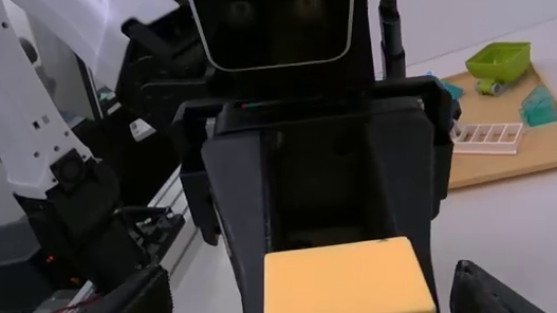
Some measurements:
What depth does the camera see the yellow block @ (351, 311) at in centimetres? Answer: 7.7 cm
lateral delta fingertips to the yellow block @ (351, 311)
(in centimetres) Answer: 0.8 cm to the right
